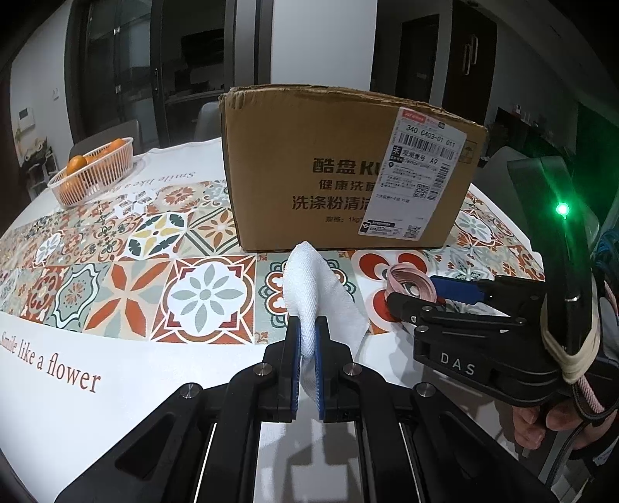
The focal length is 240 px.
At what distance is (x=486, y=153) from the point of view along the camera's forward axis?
76.92 inches

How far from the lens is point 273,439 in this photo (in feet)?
0.379

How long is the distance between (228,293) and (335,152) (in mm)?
144

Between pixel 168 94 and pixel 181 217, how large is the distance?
12.576 ft

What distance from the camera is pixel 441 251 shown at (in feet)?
0.823

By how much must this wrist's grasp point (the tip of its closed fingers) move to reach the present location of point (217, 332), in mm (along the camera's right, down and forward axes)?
(-68, 19, 38)

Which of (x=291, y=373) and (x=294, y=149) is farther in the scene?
(x=294, y=149)

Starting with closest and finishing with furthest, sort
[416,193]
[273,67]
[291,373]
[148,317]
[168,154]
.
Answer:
[291,373] < [148,317] < [416,193] < [168,154] < [273,67]

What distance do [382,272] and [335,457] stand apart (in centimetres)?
16.7

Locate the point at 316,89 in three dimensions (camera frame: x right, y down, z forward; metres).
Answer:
(0.007, -0.118, 0.131)

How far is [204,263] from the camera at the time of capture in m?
0.220

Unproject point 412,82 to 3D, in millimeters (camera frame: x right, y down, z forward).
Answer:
(1363, -2317, 2170)

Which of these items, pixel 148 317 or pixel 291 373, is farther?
pixel 148 317

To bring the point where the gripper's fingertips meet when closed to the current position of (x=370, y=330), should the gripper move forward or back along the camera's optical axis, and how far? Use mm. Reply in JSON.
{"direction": "forward", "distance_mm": 46}

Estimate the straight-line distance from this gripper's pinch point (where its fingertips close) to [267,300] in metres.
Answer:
0.070

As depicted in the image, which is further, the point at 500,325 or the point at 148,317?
the point at 148,317

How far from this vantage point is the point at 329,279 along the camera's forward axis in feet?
0.504

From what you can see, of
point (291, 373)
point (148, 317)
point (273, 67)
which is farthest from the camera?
point (273, 67)

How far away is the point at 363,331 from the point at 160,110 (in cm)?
172.6

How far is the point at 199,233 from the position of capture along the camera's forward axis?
0.254 m

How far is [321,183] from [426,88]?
2.961 metres

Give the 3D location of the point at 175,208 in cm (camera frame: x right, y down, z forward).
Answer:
(-18.6, -7.8, 29.4)

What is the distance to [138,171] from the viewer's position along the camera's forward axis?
1.379 feet

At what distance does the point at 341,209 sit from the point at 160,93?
1642mm

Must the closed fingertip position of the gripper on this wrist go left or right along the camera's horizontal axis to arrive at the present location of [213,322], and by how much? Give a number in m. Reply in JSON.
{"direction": "left", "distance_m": 0.073}

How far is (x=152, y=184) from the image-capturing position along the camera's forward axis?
14.12 inches

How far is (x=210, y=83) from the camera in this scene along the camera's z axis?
251.1 centimetres
